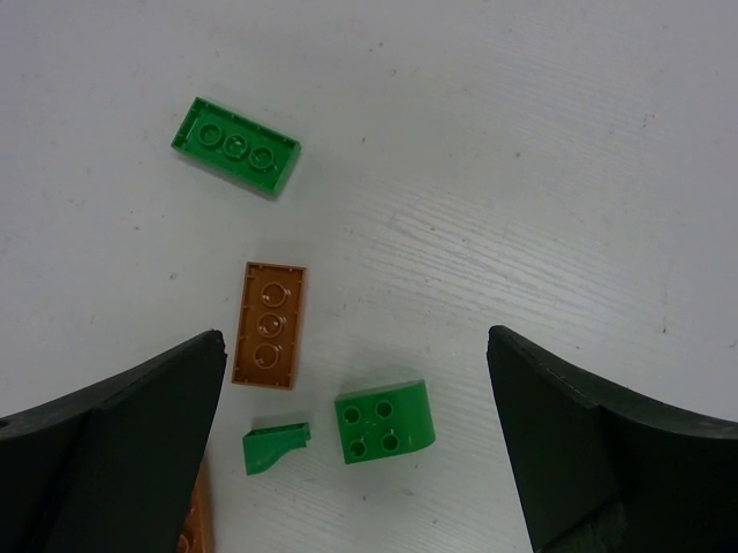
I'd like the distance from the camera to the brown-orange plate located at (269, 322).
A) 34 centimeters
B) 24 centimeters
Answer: B) 24 centimeters
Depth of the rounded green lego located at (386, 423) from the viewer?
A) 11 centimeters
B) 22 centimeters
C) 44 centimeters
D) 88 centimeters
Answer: B) 22 centimeters
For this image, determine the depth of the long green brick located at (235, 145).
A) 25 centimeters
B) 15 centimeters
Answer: A) 25 centimeters
